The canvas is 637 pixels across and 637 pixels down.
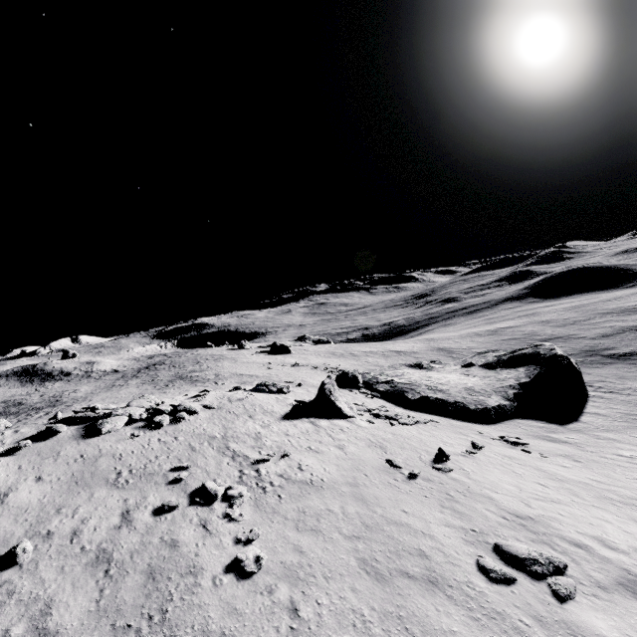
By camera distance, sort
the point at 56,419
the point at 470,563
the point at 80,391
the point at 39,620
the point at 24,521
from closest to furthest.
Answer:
the point at 39,620
the point at 470,563
the point at 24,521
the point at 56,419
the point at 80,391

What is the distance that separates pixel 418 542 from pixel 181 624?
307 inches

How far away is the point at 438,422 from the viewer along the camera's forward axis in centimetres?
2688

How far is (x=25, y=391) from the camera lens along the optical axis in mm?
60125

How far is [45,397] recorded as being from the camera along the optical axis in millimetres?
50688

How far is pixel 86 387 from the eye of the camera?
5388cm

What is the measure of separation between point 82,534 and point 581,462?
25.6m

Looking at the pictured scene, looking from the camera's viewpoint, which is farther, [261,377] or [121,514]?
[261,377]

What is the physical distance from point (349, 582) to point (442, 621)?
8.59 feet

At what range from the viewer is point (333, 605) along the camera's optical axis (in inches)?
350

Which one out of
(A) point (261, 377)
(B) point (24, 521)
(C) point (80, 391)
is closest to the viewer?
(B) point (24, 521)

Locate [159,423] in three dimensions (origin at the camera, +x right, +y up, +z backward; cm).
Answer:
(-946, -626, -1898)

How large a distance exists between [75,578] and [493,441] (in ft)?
77.9

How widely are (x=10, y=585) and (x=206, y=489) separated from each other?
5.99 metres

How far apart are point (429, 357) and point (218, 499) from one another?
54384 millimetres

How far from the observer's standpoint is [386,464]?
56.2 ft

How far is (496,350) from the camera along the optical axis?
164 feet

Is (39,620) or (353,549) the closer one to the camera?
(39,620)

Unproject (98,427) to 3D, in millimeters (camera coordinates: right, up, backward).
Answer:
(-11962, -5913, -17281)

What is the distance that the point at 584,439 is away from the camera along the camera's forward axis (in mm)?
23438

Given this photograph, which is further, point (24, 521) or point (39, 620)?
point (24, 521)

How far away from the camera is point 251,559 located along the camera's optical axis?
1023 centimetres

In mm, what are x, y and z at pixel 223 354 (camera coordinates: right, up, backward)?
(-20163, -7706, -67562)
